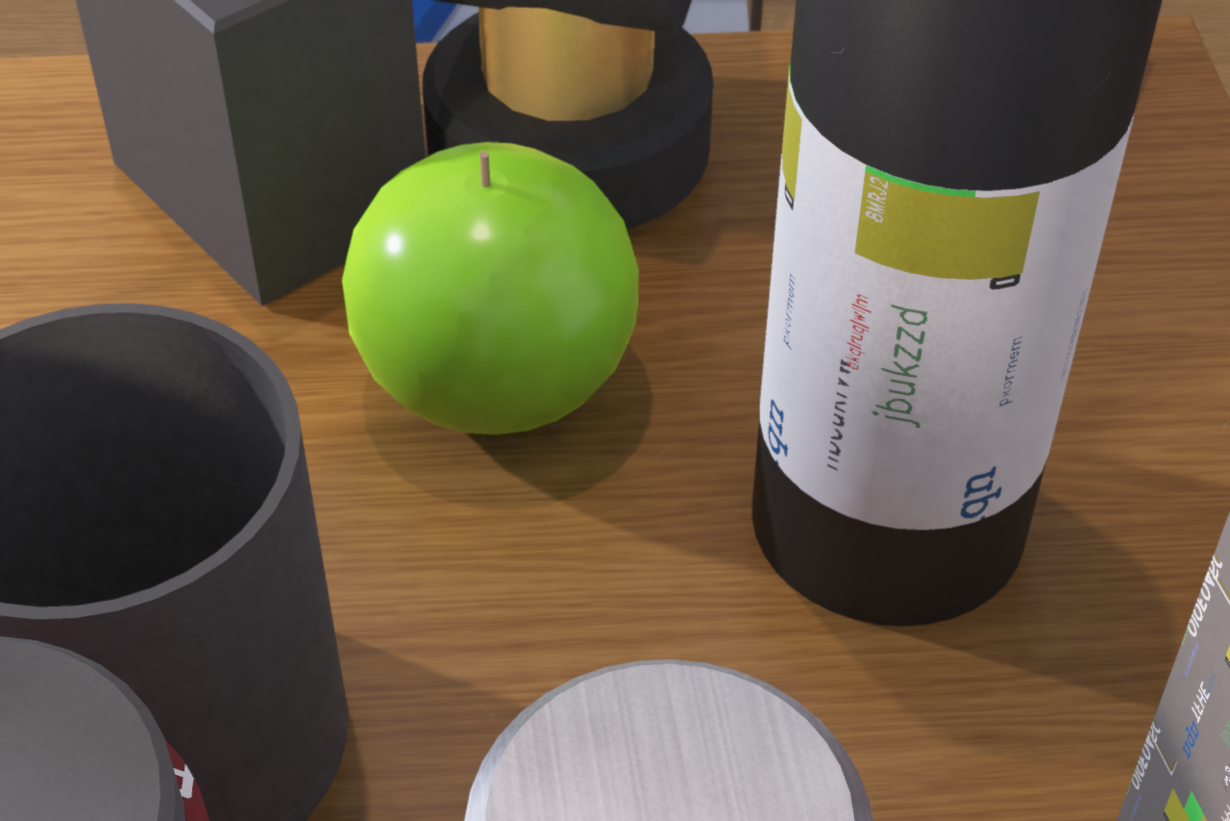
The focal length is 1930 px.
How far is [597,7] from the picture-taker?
0.561 m

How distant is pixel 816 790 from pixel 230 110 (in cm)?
28.1

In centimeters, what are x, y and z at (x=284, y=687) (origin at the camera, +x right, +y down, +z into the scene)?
(-7.4, 6.2, 43.3)

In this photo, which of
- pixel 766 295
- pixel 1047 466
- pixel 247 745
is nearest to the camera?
pixel 247 745

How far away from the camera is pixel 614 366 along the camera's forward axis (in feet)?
1.771

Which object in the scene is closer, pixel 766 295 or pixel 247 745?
pixel 247 745

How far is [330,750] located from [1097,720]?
7.61 inches

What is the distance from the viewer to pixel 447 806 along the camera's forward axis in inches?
18.64

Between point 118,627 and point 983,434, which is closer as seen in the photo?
point 118,627

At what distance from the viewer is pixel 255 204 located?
22.22 inches

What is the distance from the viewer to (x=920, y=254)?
1.369ft

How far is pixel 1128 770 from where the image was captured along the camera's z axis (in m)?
0.481

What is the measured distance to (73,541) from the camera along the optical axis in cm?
48.6

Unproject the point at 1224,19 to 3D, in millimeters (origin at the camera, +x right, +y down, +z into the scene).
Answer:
(693, -444, 2197)

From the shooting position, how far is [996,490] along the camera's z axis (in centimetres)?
47.9

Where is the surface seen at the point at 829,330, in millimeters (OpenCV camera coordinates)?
(50, -19, 447)

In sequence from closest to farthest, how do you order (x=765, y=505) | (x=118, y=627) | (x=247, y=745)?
(x=118, y=627) → (x=247, y=745) → (x=765, y=505)

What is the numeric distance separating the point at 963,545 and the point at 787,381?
0.210 feet

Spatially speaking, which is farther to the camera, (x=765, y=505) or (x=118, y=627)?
(x=765, y=505)

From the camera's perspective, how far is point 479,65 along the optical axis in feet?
2.035

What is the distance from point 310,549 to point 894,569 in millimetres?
154

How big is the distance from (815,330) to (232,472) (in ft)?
0.478

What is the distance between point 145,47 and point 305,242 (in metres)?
0.074
